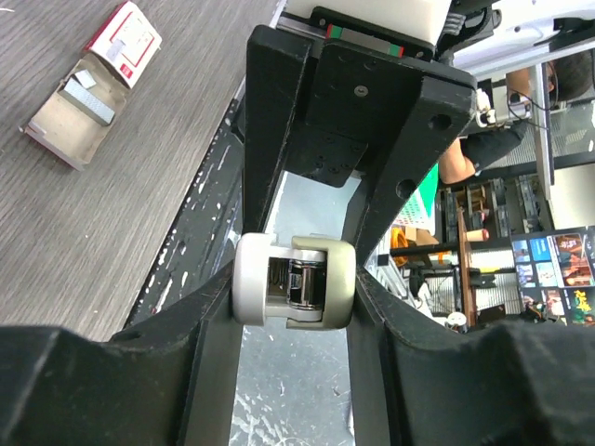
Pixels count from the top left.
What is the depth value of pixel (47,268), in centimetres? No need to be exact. Around 23 centimetres.
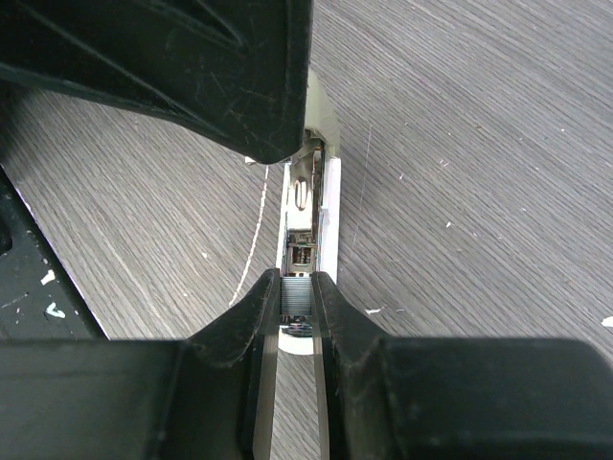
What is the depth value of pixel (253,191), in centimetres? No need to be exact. Around 21 centimetres.
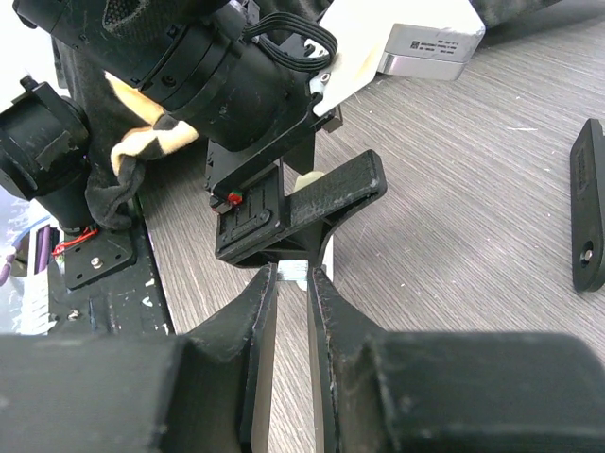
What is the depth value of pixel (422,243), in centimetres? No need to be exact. Around 30 centimetres.
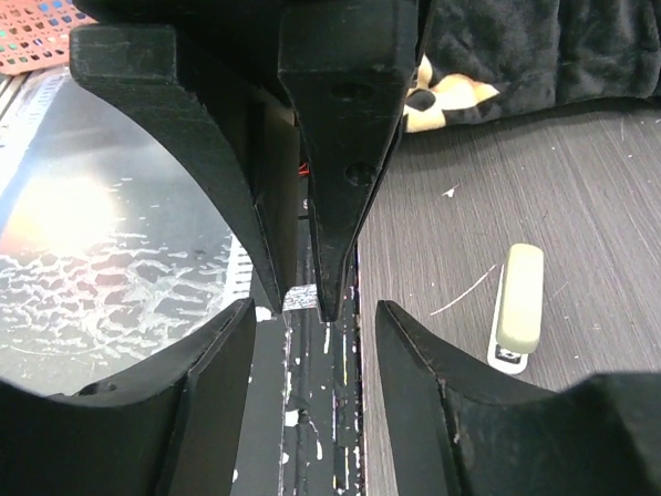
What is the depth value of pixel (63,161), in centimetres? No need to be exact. Around 58 centimetres.
